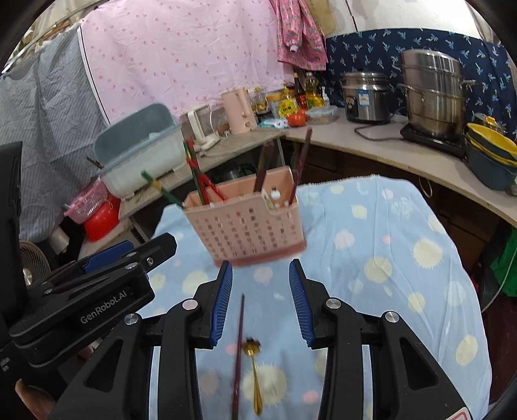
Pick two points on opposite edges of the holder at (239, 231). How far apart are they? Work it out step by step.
Real span ≈ 17.6 cm
Opposite edges: (198, 234), (298, 208)
Span in pixels = √((298 − 198)² + (234 − 208)²) = 103 px
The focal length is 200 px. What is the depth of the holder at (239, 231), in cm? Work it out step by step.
Distance from the camera = focal length × real span / span in pixels = 200 × 17.6 / 103 = 34.2 cm
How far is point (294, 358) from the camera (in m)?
0.22
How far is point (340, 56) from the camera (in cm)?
85.4
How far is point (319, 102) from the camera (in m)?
1.02
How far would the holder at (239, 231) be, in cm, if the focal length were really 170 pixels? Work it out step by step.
Distance from the camera = focal length × real span / span in pixels = 170 × 17.6 / 103 = 29.0 cm
